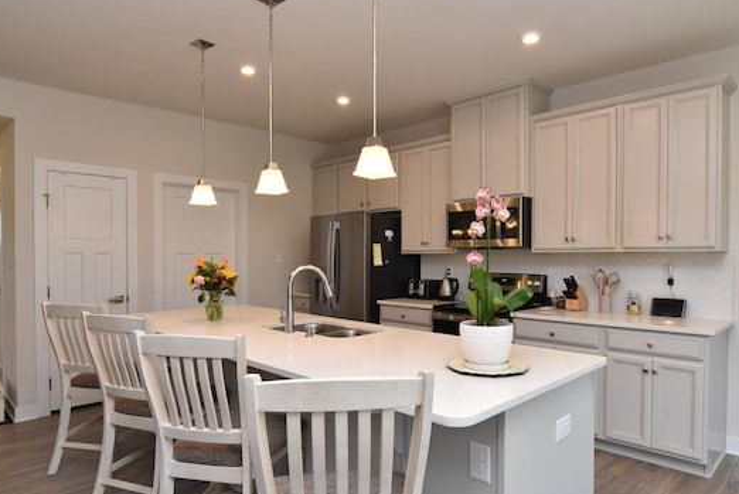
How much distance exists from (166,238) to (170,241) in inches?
1.9

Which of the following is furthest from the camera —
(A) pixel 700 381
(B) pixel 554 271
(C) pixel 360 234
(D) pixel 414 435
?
(C) pixel 360 234

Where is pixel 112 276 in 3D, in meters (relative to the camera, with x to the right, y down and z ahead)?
(-2.23, 0.26, 4.40)

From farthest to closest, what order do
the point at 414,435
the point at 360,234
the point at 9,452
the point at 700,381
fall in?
the point at 360,234 → the point at 9,452 → the point at 700,381 → the point at 414,435

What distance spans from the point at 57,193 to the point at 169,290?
1.22 meters

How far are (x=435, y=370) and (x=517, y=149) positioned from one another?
2.53 meters

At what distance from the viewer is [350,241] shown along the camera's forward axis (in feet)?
15.7

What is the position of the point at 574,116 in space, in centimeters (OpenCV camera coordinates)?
(148, -94, 357)

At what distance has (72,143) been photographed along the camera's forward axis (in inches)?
167

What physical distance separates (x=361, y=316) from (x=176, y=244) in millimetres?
1900

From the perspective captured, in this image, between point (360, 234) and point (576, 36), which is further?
point (360, 234)

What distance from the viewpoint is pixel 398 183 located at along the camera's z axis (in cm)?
482

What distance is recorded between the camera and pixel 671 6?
2646 millimetres

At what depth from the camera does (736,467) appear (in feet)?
9.48

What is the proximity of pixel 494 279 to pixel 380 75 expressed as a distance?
75.8 inches

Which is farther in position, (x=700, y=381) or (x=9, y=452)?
(x=9, y=452)

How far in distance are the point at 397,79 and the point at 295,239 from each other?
7.97 ft

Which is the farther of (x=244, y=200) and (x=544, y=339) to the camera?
(x=244, y=200)

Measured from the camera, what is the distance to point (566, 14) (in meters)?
2.77

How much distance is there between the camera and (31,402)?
399 centimetres

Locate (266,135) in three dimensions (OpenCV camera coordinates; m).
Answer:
(-1.11, -1.21, 5.48)

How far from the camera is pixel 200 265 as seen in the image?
3136 mm

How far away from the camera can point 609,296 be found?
361cm
